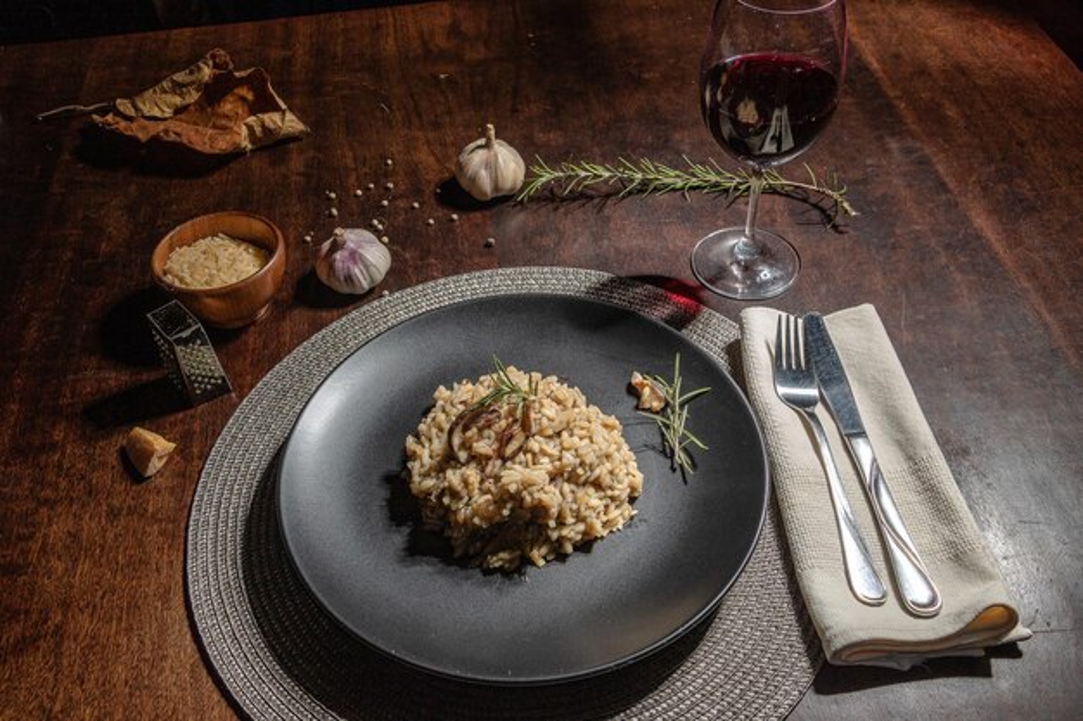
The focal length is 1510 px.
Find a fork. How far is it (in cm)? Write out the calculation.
Position in the image: (807, 405)
Edges: (779, 319), (872, 602)
Apparent size = √((872 - 779)² + (602 - 319)²) = 298 px
Real size ≈ 18.2 cm
Distance = focal length · real size / apparent size = 1510 · 18.2 / 298 = 92.2 cm
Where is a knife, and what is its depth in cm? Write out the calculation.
Position in the image: (871, 472)
Edges: (808, 313), (926, 614)
Apparent size = √((926 - 808)² + (614 - 313)²) = 323 px
Real size ≈ 18.5 cm
Distance = focal length · real size / apparent size = 1510 · 18.5 / 323 = 86.5 cm
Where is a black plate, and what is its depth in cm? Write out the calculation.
Position in the image: (556, 595)
Edges: (279, 502), (763, 498)
Apparent size = √((763 - 279)² + (502 - 498)²) = 484 px
Real size ≈ 26.9 cm
Distance = focal length · real size / apparent size = 1510 · 26.9 / 484 = 83.9 cm
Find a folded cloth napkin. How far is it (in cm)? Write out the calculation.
Position in the image: (910, 491)
Edges: (775, 312), (942, 654)
Apparent size = √((942 - 775)² + (654 - 312)²) = 381 px
Real size ≈ 21.5 cm
Distance = focal length · real size / apparent size = 1510 · 21.5 / 381 = 85.2 cm
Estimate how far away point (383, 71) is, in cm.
125.9
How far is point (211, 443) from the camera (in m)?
0.927
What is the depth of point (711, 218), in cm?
108.9
